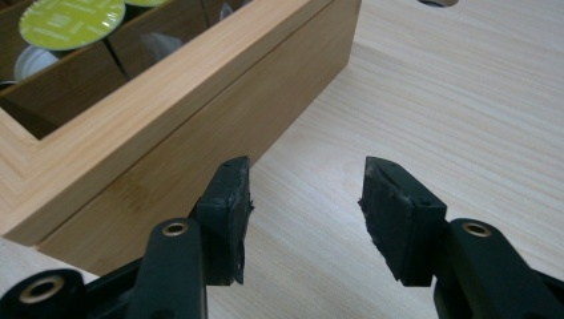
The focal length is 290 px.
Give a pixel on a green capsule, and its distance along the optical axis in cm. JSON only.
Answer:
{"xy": [71, 20], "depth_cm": 15.3}

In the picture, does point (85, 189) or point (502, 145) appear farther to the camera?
point (502, 145)

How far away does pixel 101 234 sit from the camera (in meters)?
0.111

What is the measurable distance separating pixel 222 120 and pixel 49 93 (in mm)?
87

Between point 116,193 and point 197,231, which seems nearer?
point 197,231

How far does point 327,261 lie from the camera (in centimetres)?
16.0

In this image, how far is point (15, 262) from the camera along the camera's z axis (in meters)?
0.160

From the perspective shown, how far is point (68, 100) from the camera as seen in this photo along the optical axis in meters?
0.151

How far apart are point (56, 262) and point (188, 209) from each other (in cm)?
8.4

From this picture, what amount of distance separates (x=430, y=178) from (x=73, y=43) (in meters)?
0.220

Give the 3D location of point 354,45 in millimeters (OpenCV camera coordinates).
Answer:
(69, -107, 271)

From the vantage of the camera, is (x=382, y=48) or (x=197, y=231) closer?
(x=197, y=231)

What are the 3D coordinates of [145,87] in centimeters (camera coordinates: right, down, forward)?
(-5.3, -2.8, 11.3)

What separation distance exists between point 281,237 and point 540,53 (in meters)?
0.292

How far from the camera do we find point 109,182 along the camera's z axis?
0.332 feet

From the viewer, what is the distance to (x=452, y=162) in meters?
0.195

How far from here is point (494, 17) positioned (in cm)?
29.7

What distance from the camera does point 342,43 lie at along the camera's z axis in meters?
0.219
